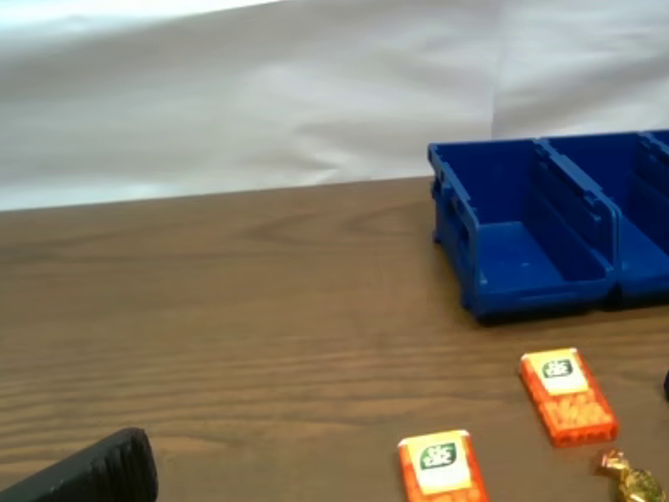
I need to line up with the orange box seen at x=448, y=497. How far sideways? 0.8 centimeters right
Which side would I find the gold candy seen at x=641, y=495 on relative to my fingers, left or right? right
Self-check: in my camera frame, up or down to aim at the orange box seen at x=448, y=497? down
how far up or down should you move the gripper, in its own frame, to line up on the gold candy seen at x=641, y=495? 14.7 centimeters down
